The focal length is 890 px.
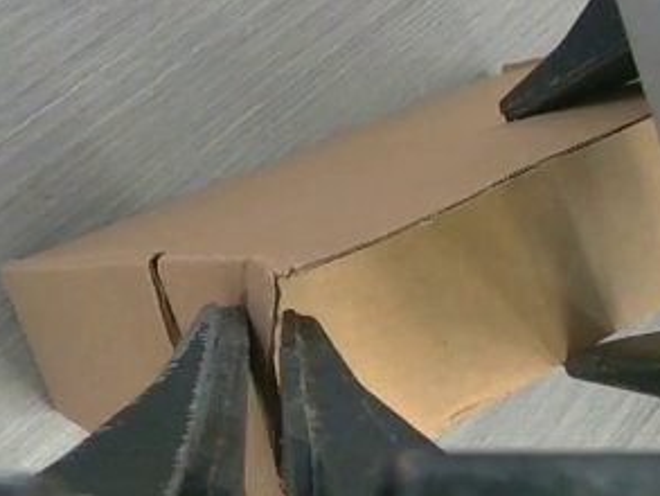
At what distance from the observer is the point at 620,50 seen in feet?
0.59

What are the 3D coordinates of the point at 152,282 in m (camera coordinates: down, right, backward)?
(0.008, -0.039, -0.192)

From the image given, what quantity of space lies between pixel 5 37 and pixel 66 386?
0.14 meters

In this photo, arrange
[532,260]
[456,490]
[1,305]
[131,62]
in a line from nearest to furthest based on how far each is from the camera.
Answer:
1. [456,490]
2. [532,260]
3. [1,305]
4. [131,62]

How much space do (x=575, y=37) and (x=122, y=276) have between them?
115 mm

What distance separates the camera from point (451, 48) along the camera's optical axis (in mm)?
444

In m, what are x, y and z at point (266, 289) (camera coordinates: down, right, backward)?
(0.007, -0.010, -0.144)

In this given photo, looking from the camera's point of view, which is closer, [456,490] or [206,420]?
[456,490]

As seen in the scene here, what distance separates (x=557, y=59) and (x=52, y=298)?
0.16 m

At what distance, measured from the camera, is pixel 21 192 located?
34.0cm

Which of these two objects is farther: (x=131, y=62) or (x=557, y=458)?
(x=131, y=62)

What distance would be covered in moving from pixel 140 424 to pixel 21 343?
0.26 meters

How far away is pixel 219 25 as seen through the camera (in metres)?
0.39

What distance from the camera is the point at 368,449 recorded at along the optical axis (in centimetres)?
8.6

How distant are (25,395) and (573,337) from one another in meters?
0.21

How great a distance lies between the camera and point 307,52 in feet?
1.33

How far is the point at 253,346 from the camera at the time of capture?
14.9 cm

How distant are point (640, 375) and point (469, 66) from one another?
0.28 metres

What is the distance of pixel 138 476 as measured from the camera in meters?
0.08

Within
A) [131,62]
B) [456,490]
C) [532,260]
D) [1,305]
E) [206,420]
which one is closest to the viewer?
[456,490]

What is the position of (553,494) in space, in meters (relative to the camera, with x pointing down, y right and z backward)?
(0.009, 0.008, -0.034)

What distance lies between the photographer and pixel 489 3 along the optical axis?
457 millimetres

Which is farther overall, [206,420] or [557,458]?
[206,420]
